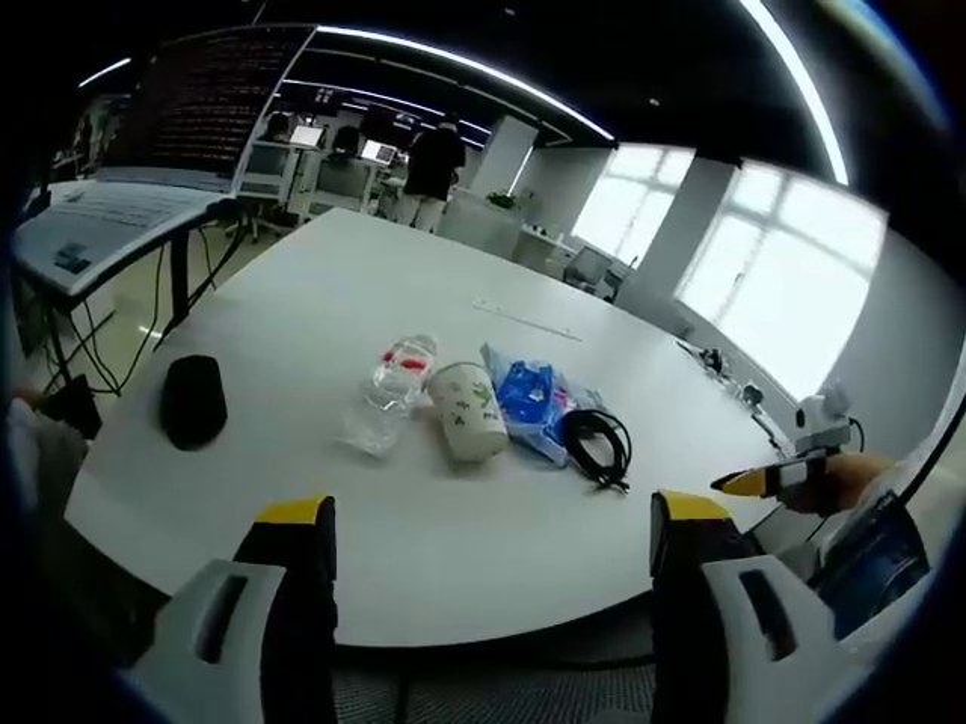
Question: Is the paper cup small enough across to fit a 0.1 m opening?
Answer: yes

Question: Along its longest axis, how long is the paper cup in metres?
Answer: Around 0.096 m long.

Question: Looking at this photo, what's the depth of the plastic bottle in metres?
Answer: I'd say 0.262 m.

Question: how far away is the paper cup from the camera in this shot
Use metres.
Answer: I'd say 0.297 m.

